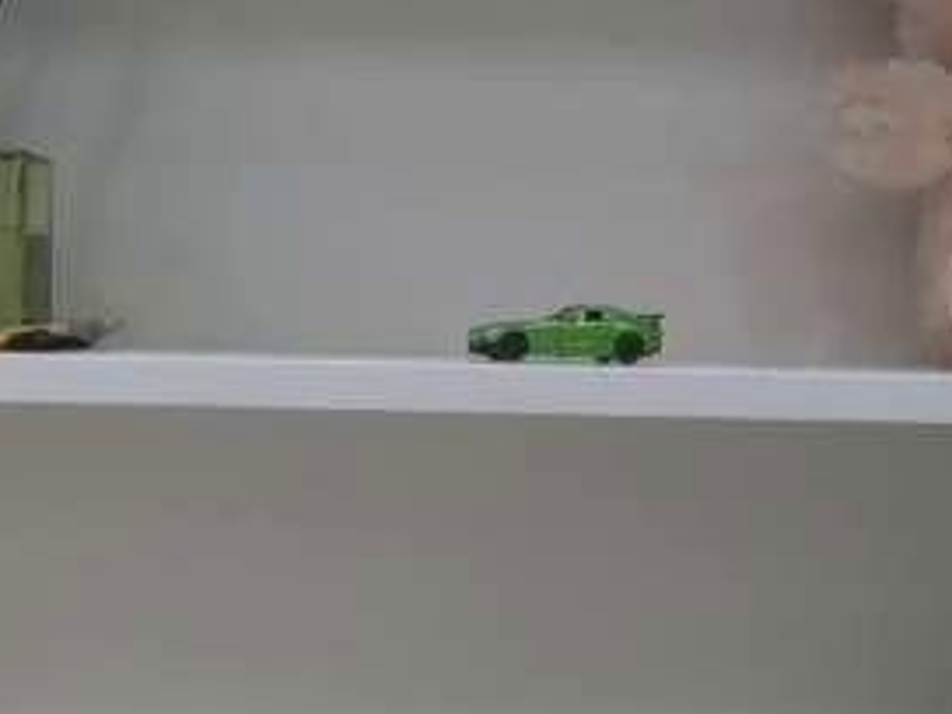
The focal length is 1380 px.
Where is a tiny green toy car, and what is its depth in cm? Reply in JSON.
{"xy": [586, 330], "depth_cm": 57.4}
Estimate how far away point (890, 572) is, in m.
0.78
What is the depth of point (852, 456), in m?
0.77
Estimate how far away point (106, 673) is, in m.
0.77
